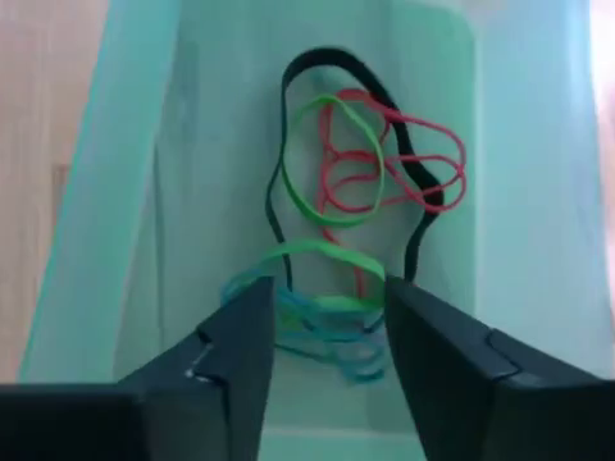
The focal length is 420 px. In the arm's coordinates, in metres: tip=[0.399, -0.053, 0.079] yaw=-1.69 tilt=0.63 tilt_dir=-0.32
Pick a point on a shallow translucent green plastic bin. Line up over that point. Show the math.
Shallow translucent green plastic bin: pixel (479, 63)
Where the gripper would land: (299, 314)
Error right in the picture ≈ 0.105 m
Error up in the picture ≈ 0.142 m
Picture right, in the arm's axes = (cos(yaw), sin(yaw)) = (cos(-1.69), sin(-1.69)) = (-0.119, -0.993)
Picture up, in the arm's axes = (-sin(yaw), cos(yaw)) = (0.993, -0.119)
Move = error right × picture right + error up × picture up = 0.105 × (-0.119, -0.993) + 0.142 × (0.993, -0.119) = (0.129, -0.121) m
Goal = tip + move = (0.399, -0.053) + (0.129, -0.121) = (0.528, -0.174) m
Length of the move = √(0.129² + (-0.121)²) = 0.177 m
Lined up before the move (within 0.02 m)? 0.177 ≥ 0.02, so no
